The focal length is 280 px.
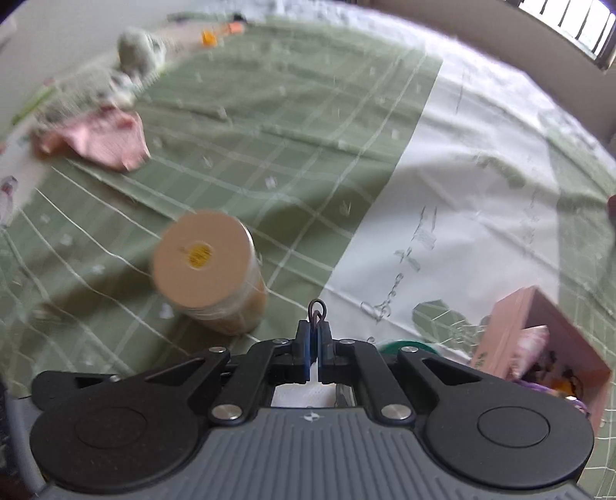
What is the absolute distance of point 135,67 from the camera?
1.454 ft

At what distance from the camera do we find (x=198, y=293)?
174 millimetres

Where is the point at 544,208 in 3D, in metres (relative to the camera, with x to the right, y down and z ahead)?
(0.392, -0.087, 0.359)

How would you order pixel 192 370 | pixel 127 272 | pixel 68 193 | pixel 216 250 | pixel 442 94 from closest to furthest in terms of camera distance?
pixel 192 370, pixel 216 250, pixel 127 272, pixel 68 193, pixel 442 94

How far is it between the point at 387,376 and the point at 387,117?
446 mm

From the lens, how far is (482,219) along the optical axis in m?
0.336

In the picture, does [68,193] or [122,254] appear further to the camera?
[68,193]

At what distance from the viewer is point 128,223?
293 mm

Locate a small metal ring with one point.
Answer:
[317, 307]

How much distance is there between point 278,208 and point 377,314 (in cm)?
14.5

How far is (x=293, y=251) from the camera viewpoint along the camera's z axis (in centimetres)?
29.7

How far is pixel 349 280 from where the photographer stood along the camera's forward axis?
286 millimetres

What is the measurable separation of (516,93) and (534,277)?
62.8 cm

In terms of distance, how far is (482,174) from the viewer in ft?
1.172

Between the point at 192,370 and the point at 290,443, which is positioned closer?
the point at 290,443

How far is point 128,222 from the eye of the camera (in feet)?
0.965

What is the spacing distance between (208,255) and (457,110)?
53.0cm

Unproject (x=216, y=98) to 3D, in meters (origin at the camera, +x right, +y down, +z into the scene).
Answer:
(-0.161, -0.273, 0.411)
